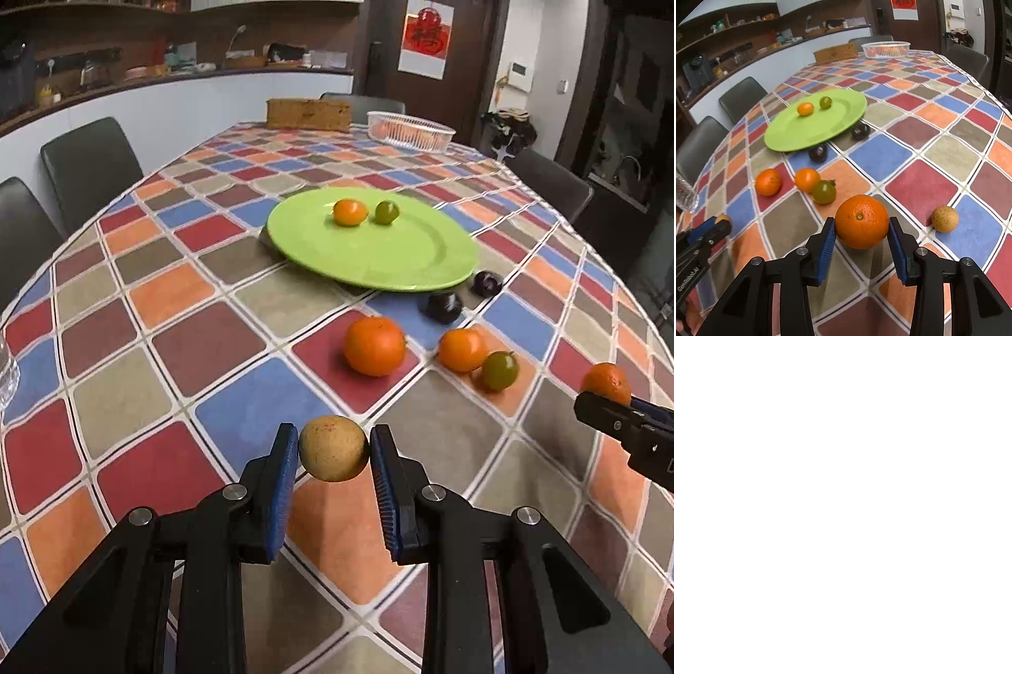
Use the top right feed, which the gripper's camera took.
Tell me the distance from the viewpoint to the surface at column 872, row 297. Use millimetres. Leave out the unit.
103
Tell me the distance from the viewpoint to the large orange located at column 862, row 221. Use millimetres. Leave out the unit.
98
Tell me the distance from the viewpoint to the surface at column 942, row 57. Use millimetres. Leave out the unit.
549
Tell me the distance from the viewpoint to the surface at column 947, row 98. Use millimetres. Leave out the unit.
276
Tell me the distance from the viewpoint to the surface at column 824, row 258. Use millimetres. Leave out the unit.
78
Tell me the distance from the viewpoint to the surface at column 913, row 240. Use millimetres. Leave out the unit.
83
